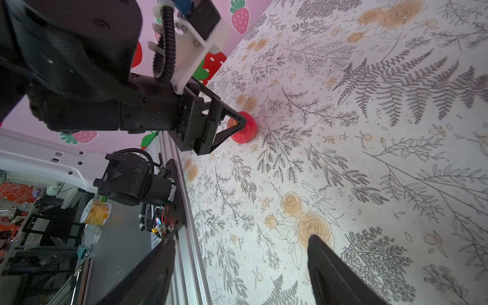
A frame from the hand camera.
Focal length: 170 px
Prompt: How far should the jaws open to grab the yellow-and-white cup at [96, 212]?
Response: Around 3.2 in across.

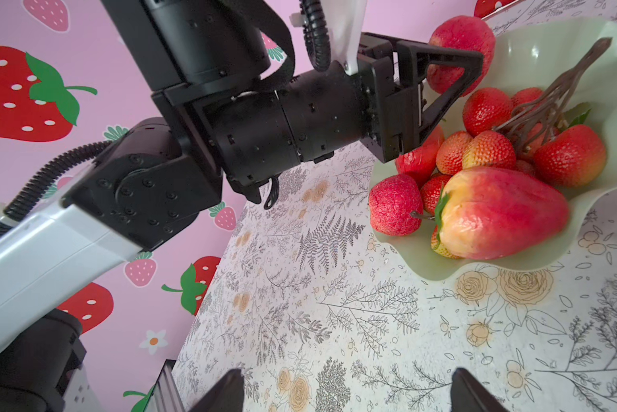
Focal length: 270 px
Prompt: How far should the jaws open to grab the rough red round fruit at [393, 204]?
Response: Around 1.8 in across.

